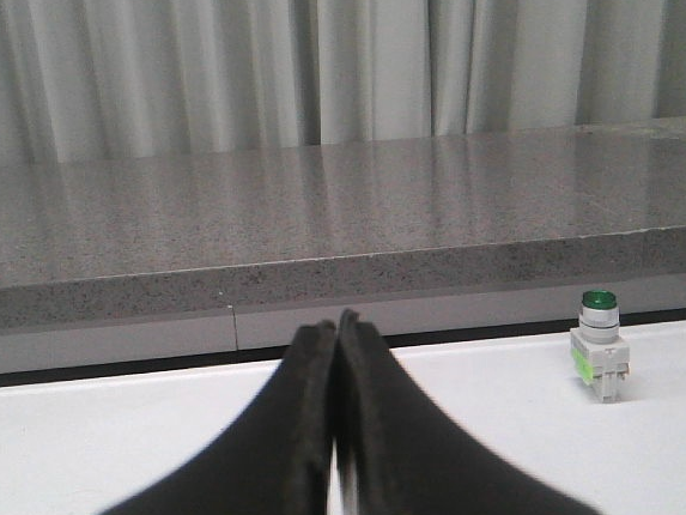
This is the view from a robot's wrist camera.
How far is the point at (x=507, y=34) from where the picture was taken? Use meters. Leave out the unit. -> 1.135
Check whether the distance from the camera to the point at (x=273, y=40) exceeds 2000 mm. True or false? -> False
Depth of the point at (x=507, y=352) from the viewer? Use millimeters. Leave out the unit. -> 538
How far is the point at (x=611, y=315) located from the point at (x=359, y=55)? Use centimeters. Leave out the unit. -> 82.0
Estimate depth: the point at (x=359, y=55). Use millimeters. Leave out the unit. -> 1116
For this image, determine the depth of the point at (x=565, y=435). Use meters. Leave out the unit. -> 0.427
